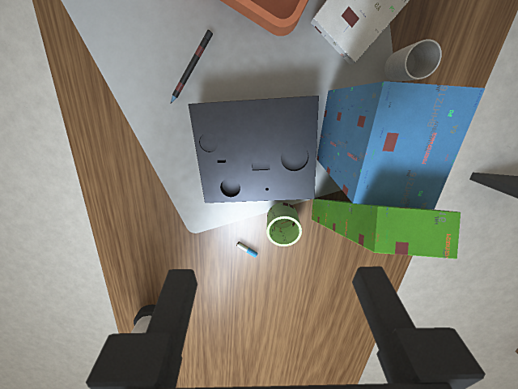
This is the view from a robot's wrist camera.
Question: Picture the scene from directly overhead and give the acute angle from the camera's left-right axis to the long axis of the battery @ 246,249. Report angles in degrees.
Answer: 36

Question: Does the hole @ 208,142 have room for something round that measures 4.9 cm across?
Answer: no

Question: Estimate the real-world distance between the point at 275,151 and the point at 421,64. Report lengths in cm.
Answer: 21.5

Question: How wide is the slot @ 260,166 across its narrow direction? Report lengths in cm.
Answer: 1.1

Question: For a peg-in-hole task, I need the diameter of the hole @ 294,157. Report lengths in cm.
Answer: 3.8

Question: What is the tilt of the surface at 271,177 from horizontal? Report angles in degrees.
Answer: 0

